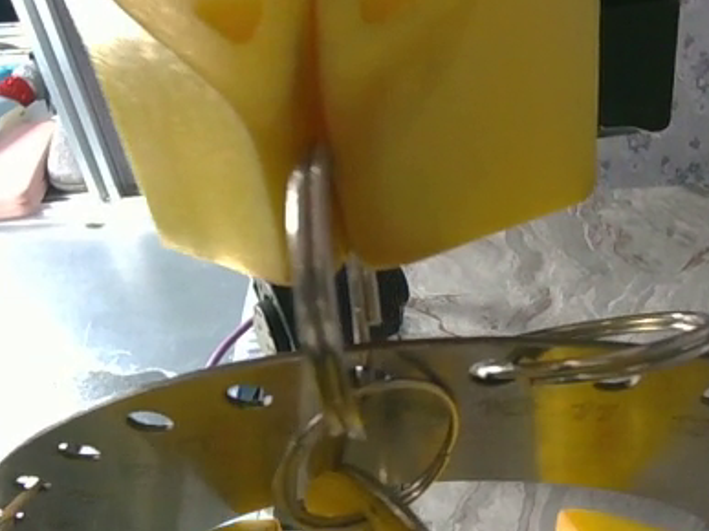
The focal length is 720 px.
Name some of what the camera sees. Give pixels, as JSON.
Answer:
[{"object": "keyring", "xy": [700, 330]}]

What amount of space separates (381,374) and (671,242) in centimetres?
59.2

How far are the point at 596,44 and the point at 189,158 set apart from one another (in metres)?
0.04

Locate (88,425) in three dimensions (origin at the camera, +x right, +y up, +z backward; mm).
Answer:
(-38, -23, -105)

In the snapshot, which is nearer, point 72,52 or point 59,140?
point 72,52

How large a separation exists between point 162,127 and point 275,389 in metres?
0.04

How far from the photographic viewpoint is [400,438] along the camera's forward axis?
0.338 feet

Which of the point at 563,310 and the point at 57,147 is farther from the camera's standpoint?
the point at 57,147

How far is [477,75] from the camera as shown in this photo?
5.6 cm

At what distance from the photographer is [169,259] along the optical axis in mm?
673

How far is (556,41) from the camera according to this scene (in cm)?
6.1

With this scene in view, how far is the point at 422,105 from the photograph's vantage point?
0.05 metres

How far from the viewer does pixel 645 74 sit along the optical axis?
0.398 feet

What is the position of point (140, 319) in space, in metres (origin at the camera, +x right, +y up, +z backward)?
(-0.177, -0.045, -0.610)

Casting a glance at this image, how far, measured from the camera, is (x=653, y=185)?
74.9cm

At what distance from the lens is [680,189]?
67.8cm

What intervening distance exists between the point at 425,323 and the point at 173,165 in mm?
513

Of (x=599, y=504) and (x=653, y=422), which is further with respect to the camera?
(x=599, y=504)
